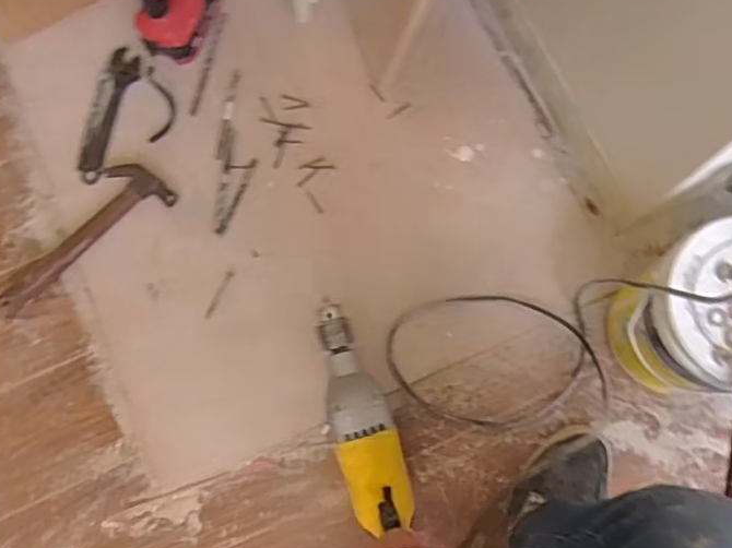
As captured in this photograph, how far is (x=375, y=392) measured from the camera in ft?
2.492

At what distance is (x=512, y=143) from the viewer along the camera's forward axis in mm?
886

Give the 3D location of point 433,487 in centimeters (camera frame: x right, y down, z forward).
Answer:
(8.3, 26.2, 80.6)

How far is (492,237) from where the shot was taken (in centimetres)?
86.3

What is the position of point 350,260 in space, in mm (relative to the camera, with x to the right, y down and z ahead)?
(-20, -18, 864)

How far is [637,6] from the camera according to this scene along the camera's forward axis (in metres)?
0.777

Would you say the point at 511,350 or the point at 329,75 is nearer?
the point at 511,350

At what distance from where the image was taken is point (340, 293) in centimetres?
85.9

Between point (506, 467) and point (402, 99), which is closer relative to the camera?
point (506, 467)

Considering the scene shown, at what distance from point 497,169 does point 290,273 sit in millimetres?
310

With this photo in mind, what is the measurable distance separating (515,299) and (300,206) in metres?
0.305

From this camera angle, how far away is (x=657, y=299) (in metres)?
0.662

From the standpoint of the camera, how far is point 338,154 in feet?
2.937

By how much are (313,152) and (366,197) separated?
0.096 m

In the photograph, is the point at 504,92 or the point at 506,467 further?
the point at 504,92

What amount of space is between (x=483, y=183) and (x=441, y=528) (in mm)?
444

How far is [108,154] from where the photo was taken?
90.0 centimetres

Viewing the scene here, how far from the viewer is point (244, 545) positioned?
0.806m

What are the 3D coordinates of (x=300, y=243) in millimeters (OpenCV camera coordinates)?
(-85, -39, 870)

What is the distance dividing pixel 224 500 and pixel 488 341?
1.261ft

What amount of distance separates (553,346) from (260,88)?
0.527 meters
